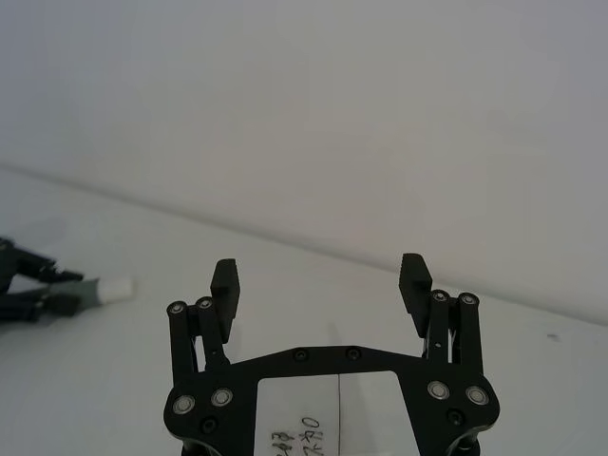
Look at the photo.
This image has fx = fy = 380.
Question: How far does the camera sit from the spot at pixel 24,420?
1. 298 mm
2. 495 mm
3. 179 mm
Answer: 1. 298 mm

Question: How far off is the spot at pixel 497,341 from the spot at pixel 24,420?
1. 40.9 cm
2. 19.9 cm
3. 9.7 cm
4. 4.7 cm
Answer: 1. 40.9 cm

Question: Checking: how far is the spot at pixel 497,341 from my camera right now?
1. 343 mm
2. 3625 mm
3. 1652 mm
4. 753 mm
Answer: 1. 343 mm

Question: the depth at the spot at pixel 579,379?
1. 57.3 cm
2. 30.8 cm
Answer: 2. 30.8 cm

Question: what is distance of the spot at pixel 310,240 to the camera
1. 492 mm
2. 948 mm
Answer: 1. 492 mm

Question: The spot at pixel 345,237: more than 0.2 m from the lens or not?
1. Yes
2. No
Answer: 1. Yes

